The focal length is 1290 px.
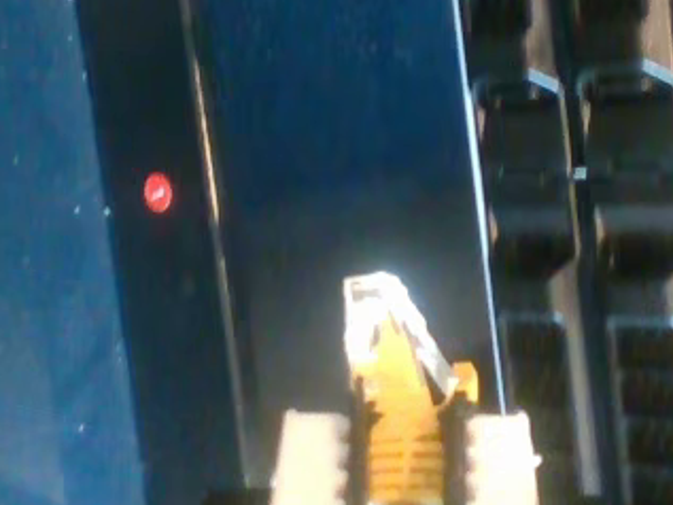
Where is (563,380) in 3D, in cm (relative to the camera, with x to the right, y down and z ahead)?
(5.2, 3.0, 29.8)

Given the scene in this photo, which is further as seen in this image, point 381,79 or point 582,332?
point 381,79

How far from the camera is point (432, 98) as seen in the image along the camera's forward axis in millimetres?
310

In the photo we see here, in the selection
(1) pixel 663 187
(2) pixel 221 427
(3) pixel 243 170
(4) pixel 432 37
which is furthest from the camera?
(2) pixel 221 427

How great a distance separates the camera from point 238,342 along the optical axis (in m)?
0.379

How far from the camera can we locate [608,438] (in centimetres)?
29.5

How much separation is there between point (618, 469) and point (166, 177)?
15.8cm

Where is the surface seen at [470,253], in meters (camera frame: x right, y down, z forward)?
(0.032, 0.000, 0.311)

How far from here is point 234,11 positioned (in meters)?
0.353

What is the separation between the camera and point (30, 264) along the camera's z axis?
377mm

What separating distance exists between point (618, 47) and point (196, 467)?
194mm

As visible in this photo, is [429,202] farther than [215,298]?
No

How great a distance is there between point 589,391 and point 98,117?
173mm

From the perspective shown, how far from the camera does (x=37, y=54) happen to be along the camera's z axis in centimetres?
37.6

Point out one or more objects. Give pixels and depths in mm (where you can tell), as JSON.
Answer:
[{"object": "yellow cable", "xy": [406, 448]}, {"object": "small clear plug", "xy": [378, 310]}, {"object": "red light", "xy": [158, 192], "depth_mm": 382}]

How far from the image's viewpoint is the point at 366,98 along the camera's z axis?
32.7 cm

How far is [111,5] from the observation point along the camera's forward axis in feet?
1.237
